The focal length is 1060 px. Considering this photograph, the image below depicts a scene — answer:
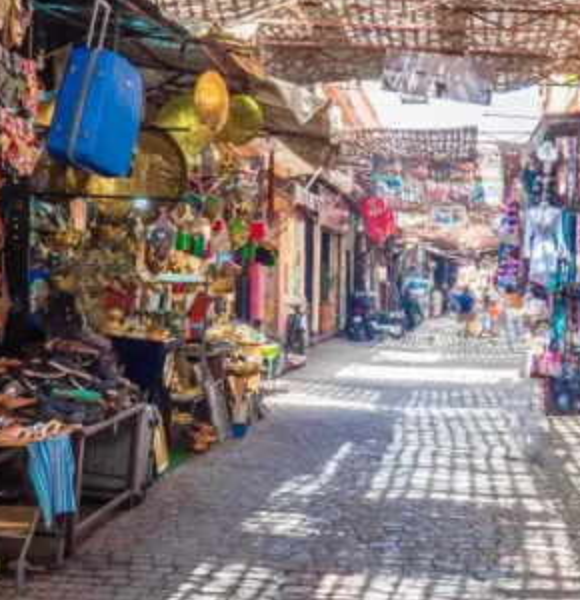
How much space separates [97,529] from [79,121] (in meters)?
2.72

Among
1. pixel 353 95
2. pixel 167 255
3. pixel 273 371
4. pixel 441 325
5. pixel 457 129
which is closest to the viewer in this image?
pixel 167 255

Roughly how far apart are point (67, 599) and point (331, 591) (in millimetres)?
1407

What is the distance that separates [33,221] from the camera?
30.8 feet

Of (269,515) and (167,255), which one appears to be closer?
(269,515)

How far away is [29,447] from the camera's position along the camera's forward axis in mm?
6253

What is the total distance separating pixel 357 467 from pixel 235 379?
2539 millimetres

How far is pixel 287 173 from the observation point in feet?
55.1

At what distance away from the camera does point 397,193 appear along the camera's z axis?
32582mm

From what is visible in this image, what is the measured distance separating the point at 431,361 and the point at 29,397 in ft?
54.2

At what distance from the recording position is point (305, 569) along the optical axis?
6453mm

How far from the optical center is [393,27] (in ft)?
39.1

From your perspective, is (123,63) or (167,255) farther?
(167,255)

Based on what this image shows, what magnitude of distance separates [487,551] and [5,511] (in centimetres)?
298

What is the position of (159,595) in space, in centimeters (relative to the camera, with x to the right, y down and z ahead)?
(-70, 159, 602)

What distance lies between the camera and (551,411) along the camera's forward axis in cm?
1321

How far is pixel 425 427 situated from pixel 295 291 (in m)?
10.9

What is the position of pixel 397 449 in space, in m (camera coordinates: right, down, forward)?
(1.09, 1.50, 10.84)

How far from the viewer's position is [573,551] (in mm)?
6866

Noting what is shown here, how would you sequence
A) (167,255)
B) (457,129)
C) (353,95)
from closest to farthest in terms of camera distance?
1. (167,255)
2. (457,129)
3. (353,95)

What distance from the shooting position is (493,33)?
12.0 metres

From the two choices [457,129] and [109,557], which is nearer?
[109,557]

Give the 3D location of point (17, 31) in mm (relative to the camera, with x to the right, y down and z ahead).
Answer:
(-1539, -1528, 6116)
